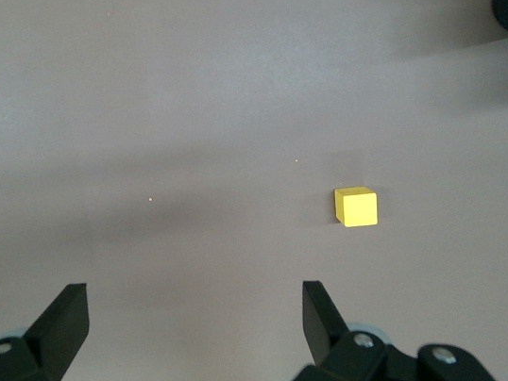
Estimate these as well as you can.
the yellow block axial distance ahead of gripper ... 15.0 inches
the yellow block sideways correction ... 8.6 inches to the right
